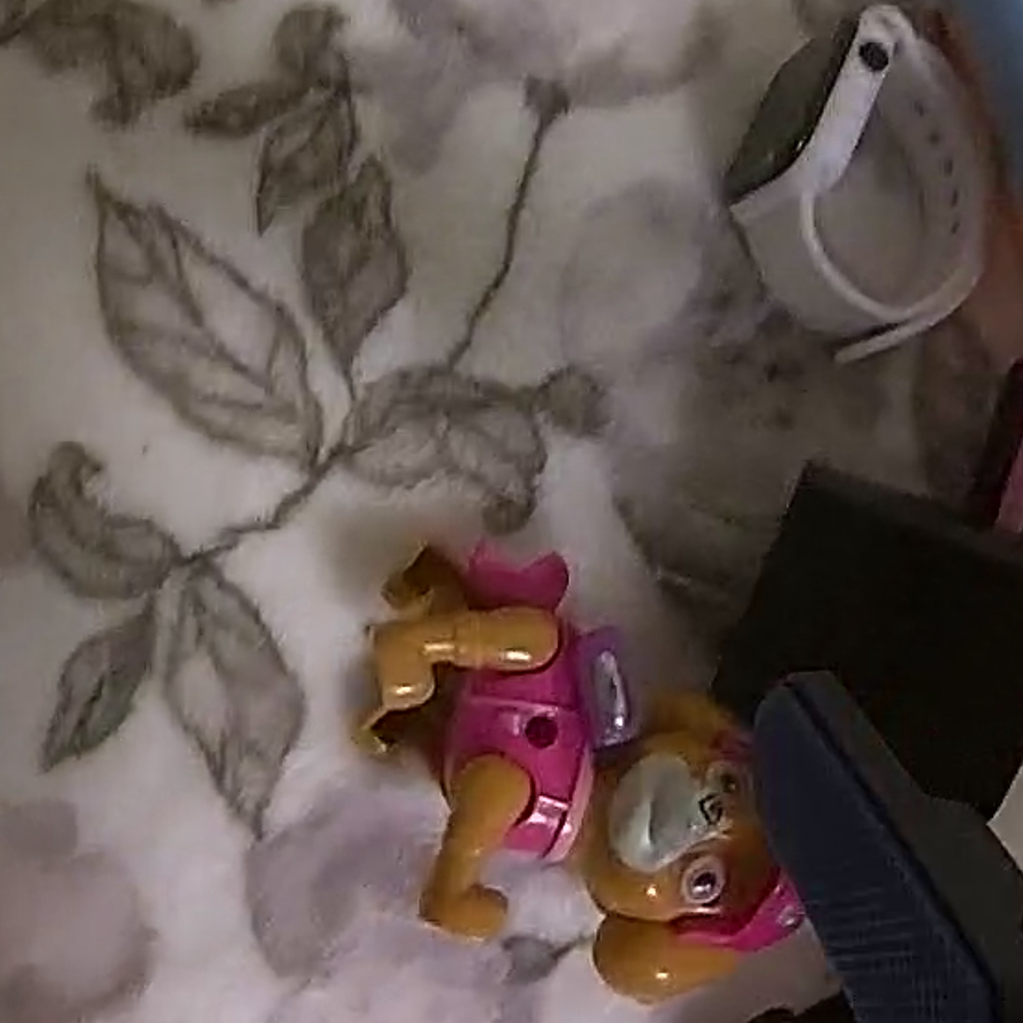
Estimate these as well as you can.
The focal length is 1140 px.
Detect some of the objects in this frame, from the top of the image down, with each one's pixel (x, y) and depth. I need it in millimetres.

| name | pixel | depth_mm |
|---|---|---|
| white smartwatch | [855, 183] | 200 |
| toy dog figure | [532, 730] | 158 |

